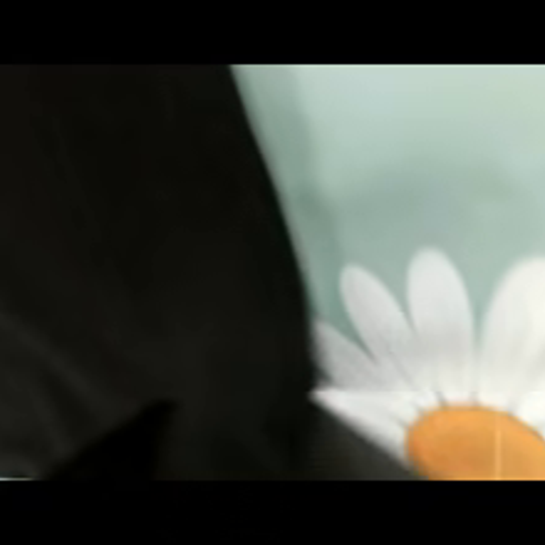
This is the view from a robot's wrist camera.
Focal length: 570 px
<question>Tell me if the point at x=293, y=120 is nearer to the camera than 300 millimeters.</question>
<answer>Yes.</answer>
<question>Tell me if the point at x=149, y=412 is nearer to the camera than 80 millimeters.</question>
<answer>No.</answer>
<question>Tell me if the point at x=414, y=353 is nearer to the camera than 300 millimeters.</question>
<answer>Yes.</answer>
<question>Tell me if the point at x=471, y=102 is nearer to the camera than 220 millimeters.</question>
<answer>Yes.</answer>
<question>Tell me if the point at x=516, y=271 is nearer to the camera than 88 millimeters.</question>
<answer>No.</answer>
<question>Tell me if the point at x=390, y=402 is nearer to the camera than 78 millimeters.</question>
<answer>No.</answer>
